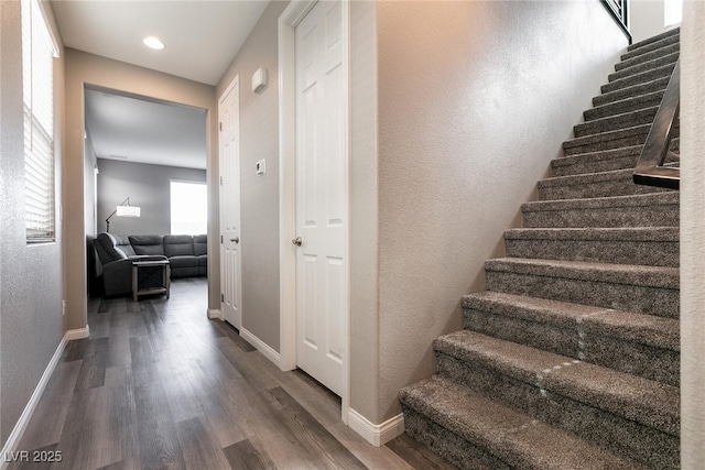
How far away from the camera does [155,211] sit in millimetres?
7598

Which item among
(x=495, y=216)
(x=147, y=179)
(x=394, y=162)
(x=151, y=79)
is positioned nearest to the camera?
(x=394, y=162)

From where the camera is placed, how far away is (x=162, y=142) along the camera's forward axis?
5.90 meters

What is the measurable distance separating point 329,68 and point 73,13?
2225 mm

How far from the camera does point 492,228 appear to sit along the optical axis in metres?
1.95

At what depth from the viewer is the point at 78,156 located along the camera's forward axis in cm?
290

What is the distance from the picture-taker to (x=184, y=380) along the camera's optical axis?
201 centimetres

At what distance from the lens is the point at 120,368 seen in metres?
2.20

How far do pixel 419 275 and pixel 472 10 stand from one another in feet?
5.11

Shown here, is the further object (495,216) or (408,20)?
(495,216)

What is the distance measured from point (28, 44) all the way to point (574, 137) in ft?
13.0

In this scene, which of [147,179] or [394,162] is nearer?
[394,162]

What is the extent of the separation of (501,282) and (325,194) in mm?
1134

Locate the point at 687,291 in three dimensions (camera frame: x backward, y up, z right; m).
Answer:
(-0.62, -0.11, 0.66)

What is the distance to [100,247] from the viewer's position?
4.84 meters

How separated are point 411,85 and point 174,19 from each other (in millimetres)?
2214

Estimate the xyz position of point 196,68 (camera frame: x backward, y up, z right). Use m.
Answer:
(-3.23, 1.70, -1.59)

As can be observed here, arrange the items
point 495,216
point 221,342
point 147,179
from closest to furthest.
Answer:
point 495,216 < point 221,342 < point 147,179

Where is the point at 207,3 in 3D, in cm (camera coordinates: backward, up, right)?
(-236, 172, -108)

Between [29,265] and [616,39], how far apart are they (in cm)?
553

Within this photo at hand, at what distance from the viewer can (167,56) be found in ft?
9.84

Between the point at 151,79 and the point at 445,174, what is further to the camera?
the point at 151,79

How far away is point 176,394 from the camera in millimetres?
1831
